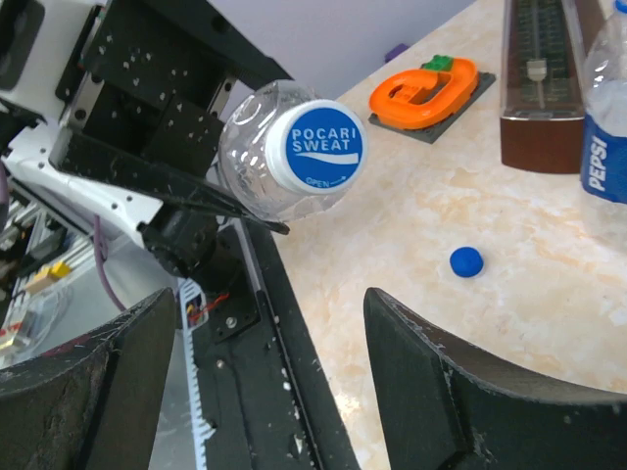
The surface at (316, 298) is less than 1 metre from camera, true?
Yes
Can you tell how far the surface at (612, 58) is from the camera, in m?
0.268
How far is the surface at (425, 342) from me, looking through this camera, in m?
0.098
For the log: distance between the surface at (269, 447) and the surface at (425, 342), in m?
0.375
What distance is there between the surface at (316, 298) and the surface at (285, 444), in m?
0.165
